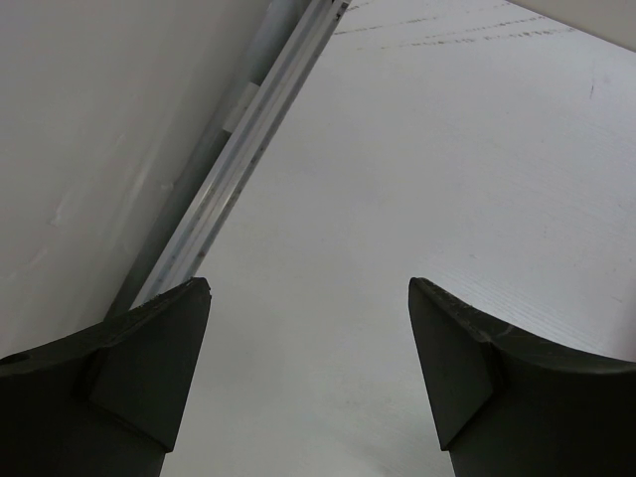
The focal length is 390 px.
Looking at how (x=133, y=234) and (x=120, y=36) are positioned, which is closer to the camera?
(x=120, y=36)

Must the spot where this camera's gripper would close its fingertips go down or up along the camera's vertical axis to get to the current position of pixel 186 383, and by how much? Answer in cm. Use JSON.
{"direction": "down", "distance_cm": 2.9}

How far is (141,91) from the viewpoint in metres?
0.337

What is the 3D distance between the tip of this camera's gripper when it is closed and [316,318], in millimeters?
252

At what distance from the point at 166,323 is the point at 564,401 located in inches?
3.79

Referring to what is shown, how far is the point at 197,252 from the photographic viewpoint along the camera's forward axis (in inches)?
16.51

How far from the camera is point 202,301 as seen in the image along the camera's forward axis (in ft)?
0.475

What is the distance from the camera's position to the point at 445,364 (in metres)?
0.104

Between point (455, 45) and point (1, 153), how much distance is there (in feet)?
1.461

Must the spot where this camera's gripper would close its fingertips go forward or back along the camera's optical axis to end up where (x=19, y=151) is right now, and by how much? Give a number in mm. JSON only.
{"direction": "forward", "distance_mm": 107}

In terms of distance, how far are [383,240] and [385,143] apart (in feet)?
0.357

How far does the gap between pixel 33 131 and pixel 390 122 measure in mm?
326

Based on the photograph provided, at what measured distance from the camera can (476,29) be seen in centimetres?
44.8

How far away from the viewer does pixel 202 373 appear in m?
0.389

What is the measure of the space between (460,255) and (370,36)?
274 mm

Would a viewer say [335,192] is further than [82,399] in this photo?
Yes

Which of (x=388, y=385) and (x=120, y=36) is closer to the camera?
(x=120, y=36)

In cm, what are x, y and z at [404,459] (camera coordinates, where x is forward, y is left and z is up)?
(36.8, -8.0, -20.6)

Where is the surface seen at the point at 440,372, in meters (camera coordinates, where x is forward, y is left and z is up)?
(0.110, -0.034, -0.036)

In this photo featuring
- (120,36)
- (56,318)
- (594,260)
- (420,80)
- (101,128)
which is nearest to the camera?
(120,36)

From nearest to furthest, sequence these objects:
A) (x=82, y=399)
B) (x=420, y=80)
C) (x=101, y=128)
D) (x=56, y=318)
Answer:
(x=82, y=399)
(x=101, y=128)
(x=56, y=318)
(x=420, y=80)

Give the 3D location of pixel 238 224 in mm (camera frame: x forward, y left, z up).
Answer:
(416, 89, 21)

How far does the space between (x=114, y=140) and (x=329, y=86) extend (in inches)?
9.21

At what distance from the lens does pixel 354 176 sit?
42.1 cm

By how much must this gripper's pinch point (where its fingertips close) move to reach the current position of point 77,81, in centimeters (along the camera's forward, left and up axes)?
(12.2, 16.7, 13.1)

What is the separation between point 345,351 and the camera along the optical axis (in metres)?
0.388

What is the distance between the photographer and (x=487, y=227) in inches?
15.99
